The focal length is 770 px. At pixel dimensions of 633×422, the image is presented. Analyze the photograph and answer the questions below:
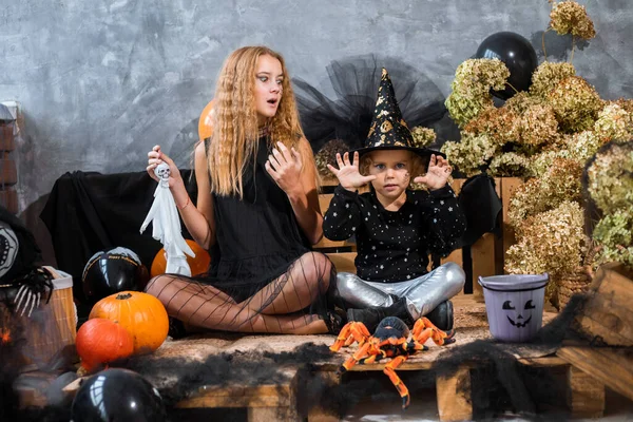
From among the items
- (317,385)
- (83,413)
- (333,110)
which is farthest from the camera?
(333,110)

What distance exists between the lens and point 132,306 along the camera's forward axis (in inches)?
108

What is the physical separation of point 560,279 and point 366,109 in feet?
4.38

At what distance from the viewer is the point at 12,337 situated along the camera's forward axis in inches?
100

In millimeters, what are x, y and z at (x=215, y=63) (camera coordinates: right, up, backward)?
(-572, 836, -4371)

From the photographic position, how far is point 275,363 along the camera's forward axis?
7.93 feet

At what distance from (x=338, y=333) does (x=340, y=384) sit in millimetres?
494

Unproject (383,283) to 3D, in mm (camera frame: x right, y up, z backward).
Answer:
(264, -285, -3029)

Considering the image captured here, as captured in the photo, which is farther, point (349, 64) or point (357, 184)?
point (349, 64)

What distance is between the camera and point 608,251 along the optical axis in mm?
2348

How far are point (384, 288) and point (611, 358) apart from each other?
97 centimetres

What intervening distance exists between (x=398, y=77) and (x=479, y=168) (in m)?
0.76

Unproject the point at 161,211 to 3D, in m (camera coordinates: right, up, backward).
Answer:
(-0.62, 0.00, -3.08)

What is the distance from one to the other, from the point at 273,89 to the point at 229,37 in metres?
1.37

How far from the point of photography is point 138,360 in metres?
2.54

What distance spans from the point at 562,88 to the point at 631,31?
3.04ft

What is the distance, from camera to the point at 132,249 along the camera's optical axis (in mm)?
3961

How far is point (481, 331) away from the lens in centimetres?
288

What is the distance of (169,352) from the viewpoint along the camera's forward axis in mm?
2717

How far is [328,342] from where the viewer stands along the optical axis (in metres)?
2.77

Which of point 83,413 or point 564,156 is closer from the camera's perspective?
point 83,413

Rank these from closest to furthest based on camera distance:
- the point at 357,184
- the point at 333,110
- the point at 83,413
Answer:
the point at 83,413 < the point at 357,184 < the point at 333,110

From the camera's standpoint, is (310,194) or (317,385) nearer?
(317,385)
